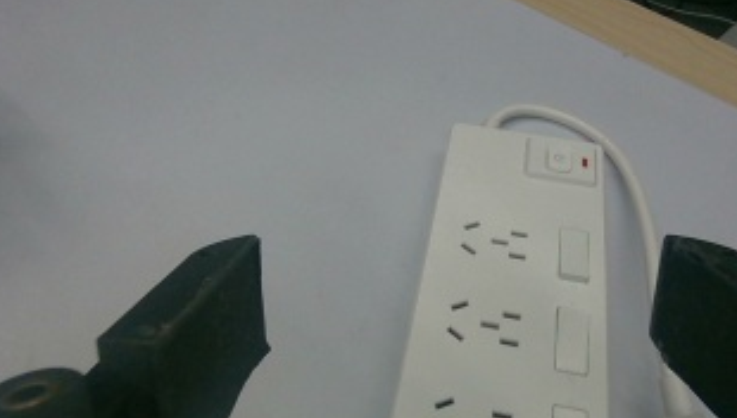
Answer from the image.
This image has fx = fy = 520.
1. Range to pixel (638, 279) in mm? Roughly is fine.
255
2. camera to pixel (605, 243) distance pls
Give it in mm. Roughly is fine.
243
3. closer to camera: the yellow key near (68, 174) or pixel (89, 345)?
Can't see any yellow key
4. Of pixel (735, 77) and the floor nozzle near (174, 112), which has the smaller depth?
Not in the image
